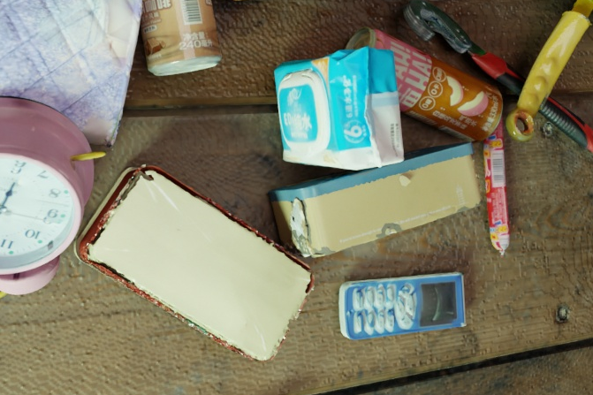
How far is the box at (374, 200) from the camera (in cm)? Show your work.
Opposite edges: (278, 229), (476, 175)
True size ≈ 17.4 cm
Size in pixels = √((476 - 278)² + (229 - 175)²) = 205 px
Focal length ≈ 810 px
Distance from the camera = focal length × true size / size in pixels = 810 × 17.4 / 205 = 68.8 cm
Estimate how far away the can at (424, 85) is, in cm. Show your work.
Opposite edges: (345, 46), (500, 122)
True size ≈ 15.5 cm
Size in pixels = √((500 - 345)² + (122 - 46)²) = 173 px
Distance from the camera = focal length × true size / size in pixels = 810 × 15.5 / 173 = 72.6 cm
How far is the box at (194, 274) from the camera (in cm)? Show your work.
Opposite edges: (101, 203), (296, 319)
True size ≈ 17.2 cm
Size in pixels = √((296 - 101)² + (319 - 203)²) = 227 px
Distance from the camera = focal length × true size / size in pixels = 810 × 17.2 / 227 = 61.4 cm
